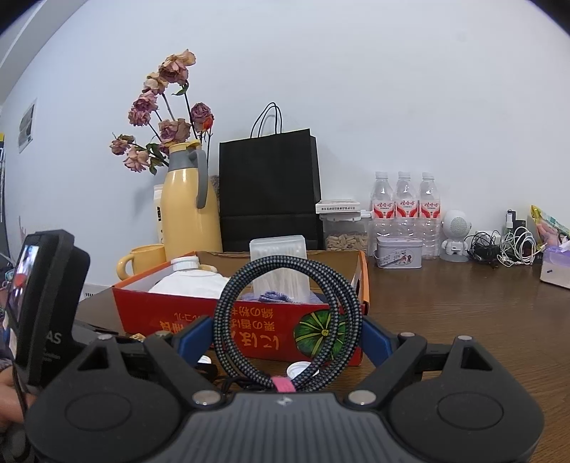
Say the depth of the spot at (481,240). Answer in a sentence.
Along the camera's viewing axis, the spot at (481,240) is 21.9 inches out.
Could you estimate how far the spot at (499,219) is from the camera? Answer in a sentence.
As far as I can tell, the spot at (499,219) is 22.4 inches from the camera.
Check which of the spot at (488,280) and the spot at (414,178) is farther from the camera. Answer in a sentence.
Ranking the spot at (488,280) and the spot at (414,178) by depth, the farther comes out as the spot at (414,178).
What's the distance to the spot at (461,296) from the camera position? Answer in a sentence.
The camera's distance to the spot at (461,296) comes out to 14.9 inches.
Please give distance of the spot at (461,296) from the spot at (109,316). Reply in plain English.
Straight-line distance, the spot at (461,296) to the spot at (109,316): 24.0 inches.
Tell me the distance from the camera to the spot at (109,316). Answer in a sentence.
In camera coordinates, the spot at (109,316) has a depth of 15.0 inches.
